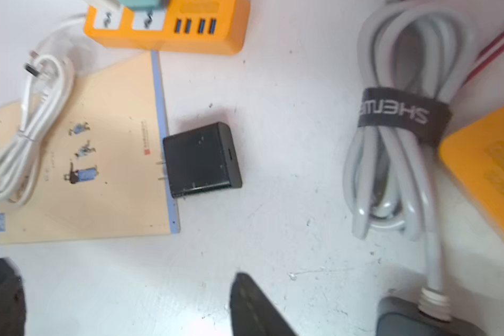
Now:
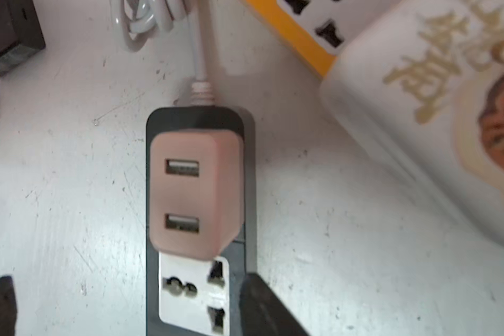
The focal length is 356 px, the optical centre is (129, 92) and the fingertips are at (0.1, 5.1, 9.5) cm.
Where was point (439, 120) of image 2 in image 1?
out of view
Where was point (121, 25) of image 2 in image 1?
[365, 218]
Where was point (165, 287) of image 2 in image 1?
out of view
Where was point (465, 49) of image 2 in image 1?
out of view
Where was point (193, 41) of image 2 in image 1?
[429, 246]
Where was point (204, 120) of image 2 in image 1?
out of view
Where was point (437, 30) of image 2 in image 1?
out of view
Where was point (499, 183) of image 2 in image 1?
out of view
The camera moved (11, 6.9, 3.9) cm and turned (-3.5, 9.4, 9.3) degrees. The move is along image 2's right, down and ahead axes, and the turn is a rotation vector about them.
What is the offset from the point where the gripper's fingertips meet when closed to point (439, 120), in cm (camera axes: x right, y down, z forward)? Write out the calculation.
Same point in image 1: out of view, so can't triangulate
Depth ≈ 8.2 cm
Right of the camera = (x - centre x) * depth / focal length = (439 - 129) * 8.2 / 356 = 7.1 cm
Down from the camera = (y - centre y) * depth / focal length = (120 - 92) * 8.2 / 356 = 0.6 cm
From the fingertips = (right, down, depth) - fingertips = (7.1, 0.6, 8.2) - (0.1, 5.1, 9.5) = (7.0, -4.5, -1.3) cm
Between the fingers? no
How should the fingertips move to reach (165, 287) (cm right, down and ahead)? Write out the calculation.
Same point in image 1: out of view, so can't triangulate
Depth ≈ 17.5 cm
Right of the camera ≈ 1.8 cm
Down from the camera ≈ 9.0 cm
From the fingertips = (right, down, depth) - fingertips = (1.8, 9.0, 17.5) - (0.1, 5.1, 9.5) = (1.7, 3.9, 8.0) cm
Between the fingers? no
